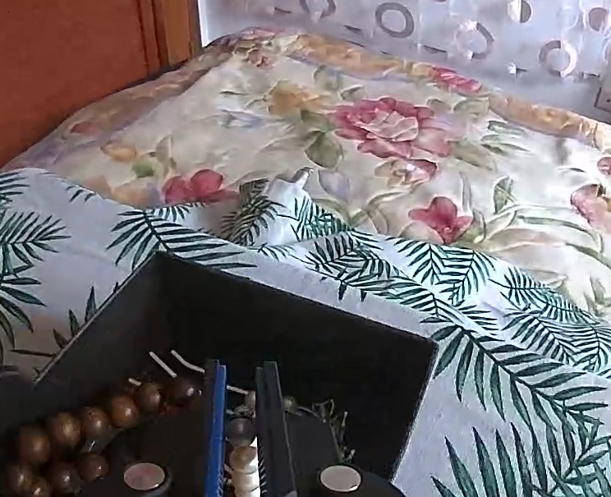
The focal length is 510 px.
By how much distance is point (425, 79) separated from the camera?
1.185 metres

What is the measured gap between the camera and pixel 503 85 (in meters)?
1.789

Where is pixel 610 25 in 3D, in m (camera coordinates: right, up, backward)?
(1.120, 0.785, -1.444)

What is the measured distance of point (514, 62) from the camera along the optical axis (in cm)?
171.7

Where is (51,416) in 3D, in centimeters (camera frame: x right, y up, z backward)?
(-9.2, -6.3, -16.2)

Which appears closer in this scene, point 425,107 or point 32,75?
point 32,75

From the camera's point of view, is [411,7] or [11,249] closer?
[11,249]

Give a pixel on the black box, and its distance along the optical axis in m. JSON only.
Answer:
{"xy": [324, 336], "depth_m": 0.196}

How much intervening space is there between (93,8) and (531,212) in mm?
1004

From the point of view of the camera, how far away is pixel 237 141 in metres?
0.916

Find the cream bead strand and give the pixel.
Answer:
(247,479)

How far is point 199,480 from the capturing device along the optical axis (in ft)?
0.267

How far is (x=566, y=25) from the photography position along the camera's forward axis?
5.016 feet

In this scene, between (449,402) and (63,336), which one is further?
(63,336)

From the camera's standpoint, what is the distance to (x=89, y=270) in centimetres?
28.5

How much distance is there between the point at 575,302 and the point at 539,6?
138.1 centimetres

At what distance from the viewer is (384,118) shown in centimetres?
103.0

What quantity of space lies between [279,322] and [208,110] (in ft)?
2.791

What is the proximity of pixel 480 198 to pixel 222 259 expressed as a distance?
0.641 meters
